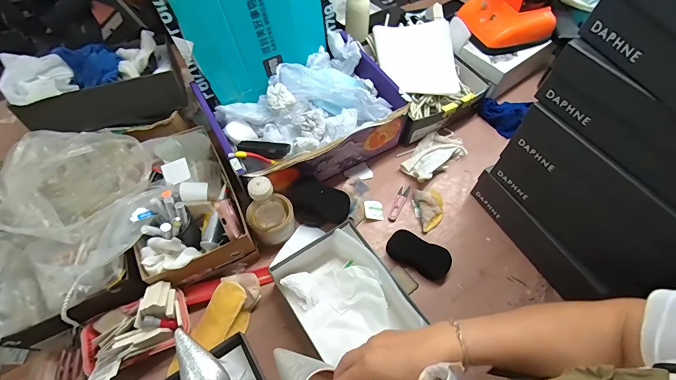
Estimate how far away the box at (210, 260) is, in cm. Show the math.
Endpoints: (212, 142), (258, 258)
Real size ≈ 24.6 cm
Size in the image = √((258 - 212)² + (258 - 142)²) = 125 px
Focal length ≈ 330 px
Distance from the camera = focal length · real size / size in the image = 330 · 24.6 / 125 = 64.9 cm
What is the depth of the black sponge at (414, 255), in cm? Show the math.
Endpoints: (389, 238), (449, 271)
Real size ≈ 13.9 cm
Size in the image = √((449 - 389)² + (271 - 238)²) = 68 px
Distance from the camera = focal length · real size / size in the image = 330 · 13.9 / 68 = 67.5 cm
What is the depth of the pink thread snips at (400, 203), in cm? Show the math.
Endpoints: (407, 185), (389, 221)
Real size ≈ 9.2 cm
Size in the image = √((407 - 389)² + (221 - 185)²) = 40 px
Distance from the camera = focal length · real size / size in the image = 330 · 9.2 / 40 = 75.9 cm
